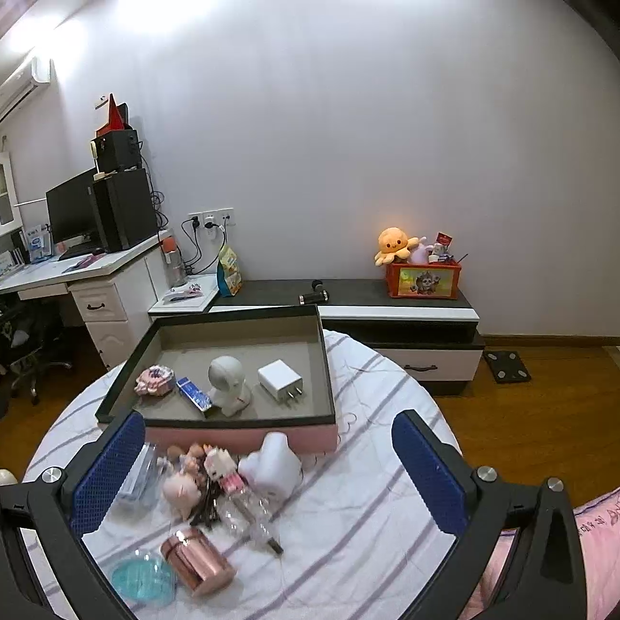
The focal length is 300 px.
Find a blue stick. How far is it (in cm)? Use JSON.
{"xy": [195, 396], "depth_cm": 37.3}
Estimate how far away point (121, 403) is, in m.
0.36
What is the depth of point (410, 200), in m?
1.15
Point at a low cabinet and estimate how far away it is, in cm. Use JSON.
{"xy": [397, 311], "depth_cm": 110.1}
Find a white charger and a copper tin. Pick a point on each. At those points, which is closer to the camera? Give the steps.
White charger: at (280, 378), depth ≈ 37.4 cm
Copper tin: at (197, 561), depth ≈ 17.6 cm
Comparison: 17.6 < 37.4
Closer to the camera: copper tin
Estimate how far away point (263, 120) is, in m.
1.10
